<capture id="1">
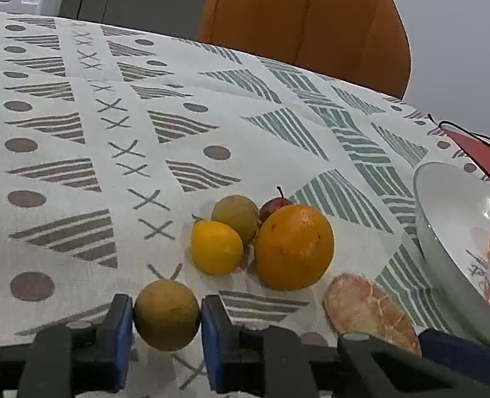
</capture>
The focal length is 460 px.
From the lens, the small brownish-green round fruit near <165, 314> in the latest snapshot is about 0.14 m away.
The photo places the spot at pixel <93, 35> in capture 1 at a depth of 0.39 m.
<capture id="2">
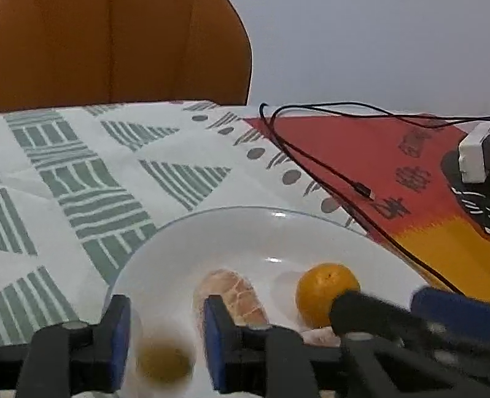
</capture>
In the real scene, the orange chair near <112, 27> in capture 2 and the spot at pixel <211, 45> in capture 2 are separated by 0.17 m, point to point.
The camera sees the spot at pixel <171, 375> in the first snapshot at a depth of 0.17 m.
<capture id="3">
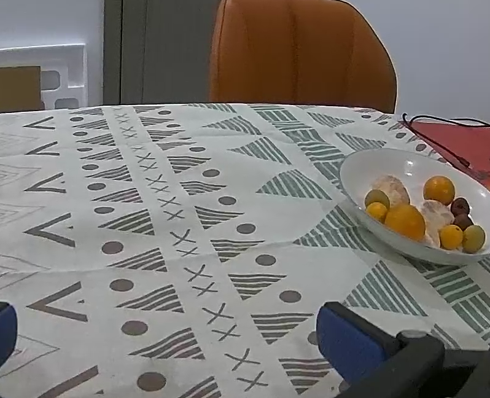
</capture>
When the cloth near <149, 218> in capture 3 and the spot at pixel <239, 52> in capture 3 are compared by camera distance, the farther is the spot at pixel <239, 52> in capture 3.
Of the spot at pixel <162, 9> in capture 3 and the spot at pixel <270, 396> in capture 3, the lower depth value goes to the spot at pixel <270, 396> in capture 3.
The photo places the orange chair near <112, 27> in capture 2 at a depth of 0.68 m.
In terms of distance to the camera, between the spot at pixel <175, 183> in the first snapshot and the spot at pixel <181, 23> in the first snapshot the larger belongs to the spot at pixel <181, 23> in the first snapshot.
